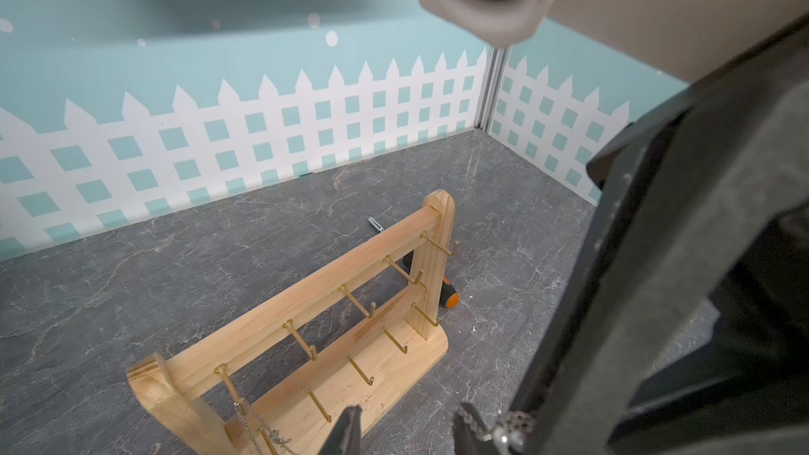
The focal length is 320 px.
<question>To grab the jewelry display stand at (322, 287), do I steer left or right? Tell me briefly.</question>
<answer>Measured against the claw, the jewelry display stand at (322, 287) lies left.</answer>
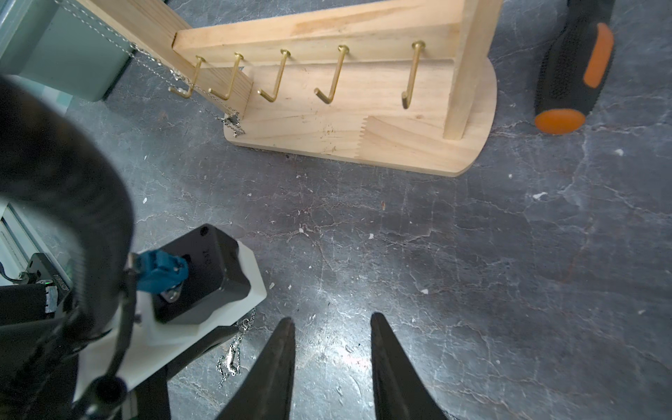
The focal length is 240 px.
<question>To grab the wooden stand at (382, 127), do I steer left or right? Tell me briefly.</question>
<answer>Measured against the claw, the wooden stand at (382, 127) lies right.</answer>
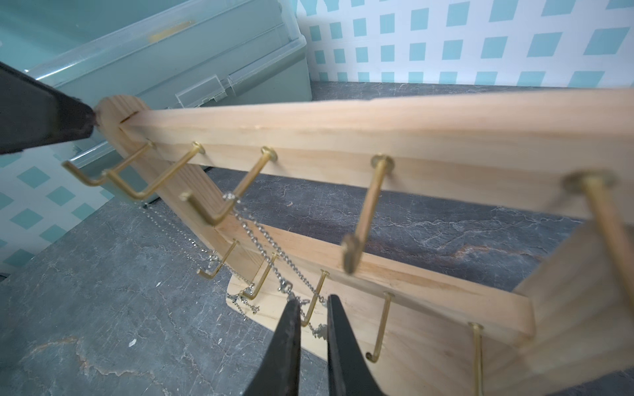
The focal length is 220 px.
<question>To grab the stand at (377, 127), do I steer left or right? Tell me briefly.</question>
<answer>Measured against the claw, the stand at (377, 127) lies right.</answer>
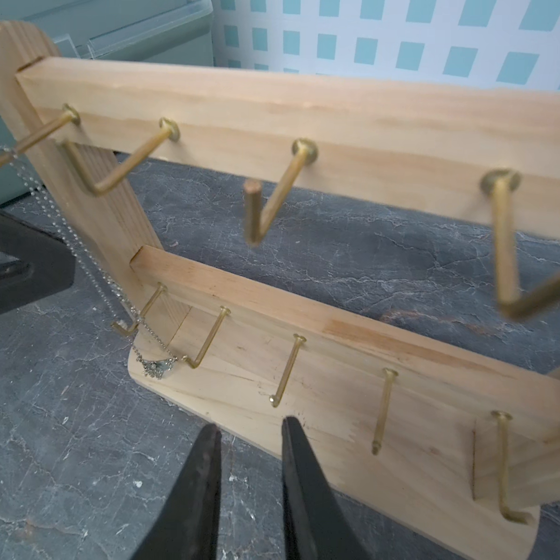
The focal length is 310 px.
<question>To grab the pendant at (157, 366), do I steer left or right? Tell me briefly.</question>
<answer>Measured against the claw, the pendant at (157, 366) lies left.</answer>
